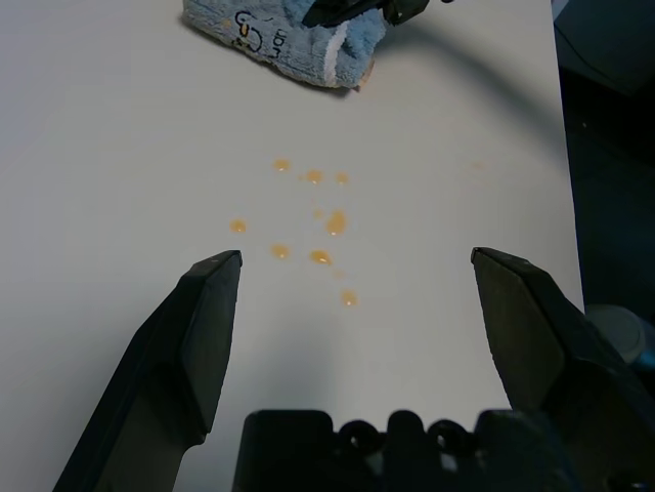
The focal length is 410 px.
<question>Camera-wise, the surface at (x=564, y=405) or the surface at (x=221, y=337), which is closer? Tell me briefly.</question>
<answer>The surface at (x=564, y=405), it seems.</answer>
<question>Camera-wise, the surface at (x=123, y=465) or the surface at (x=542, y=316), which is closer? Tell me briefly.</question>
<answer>The surface at (x=123, y=465), it seems.</answer>
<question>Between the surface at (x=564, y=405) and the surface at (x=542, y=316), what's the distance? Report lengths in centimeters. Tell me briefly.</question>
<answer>Estimated: 2 centimetres.</answer>
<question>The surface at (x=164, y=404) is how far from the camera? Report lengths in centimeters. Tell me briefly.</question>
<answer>It's about 8 centimetres away.</answer>
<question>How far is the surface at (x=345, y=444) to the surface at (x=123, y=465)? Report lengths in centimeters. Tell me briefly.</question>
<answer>That's roughly 4 centimetres.</answer>
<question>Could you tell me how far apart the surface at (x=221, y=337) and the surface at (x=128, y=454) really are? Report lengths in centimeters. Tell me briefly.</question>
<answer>Around 4 centimetres, point to point.</answer>
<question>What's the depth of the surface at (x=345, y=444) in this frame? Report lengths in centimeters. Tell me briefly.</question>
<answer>6 centimetres.</answer>
